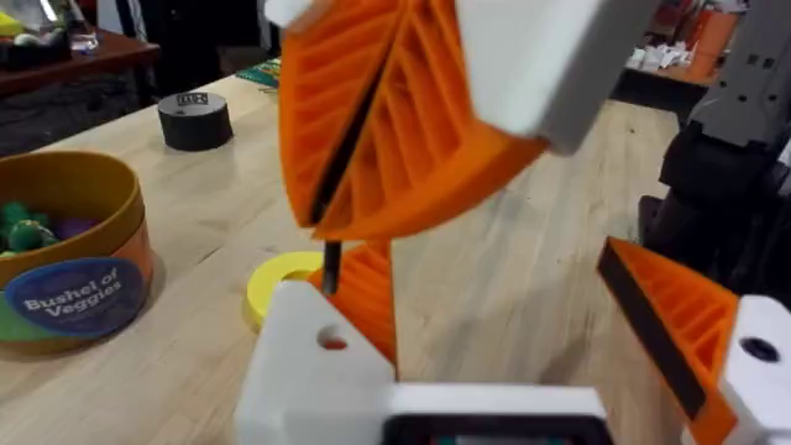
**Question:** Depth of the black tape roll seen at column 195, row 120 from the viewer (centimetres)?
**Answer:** It's 56.3 cm away.

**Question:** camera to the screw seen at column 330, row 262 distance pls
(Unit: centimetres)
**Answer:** Looks like 12.3 cm.

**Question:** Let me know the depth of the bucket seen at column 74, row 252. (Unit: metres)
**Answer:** 0.278 m.

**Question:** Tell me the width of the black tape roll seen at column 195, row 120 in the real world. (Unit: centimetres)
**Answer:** Just about 8.1 cm.

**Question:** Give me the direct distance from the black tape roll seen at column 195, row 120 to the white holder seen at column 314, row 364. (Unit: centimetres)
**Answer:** ~54.2 cm

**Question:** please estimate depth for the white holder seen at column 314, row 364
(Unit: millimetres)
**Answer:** Roughly 99 mm.

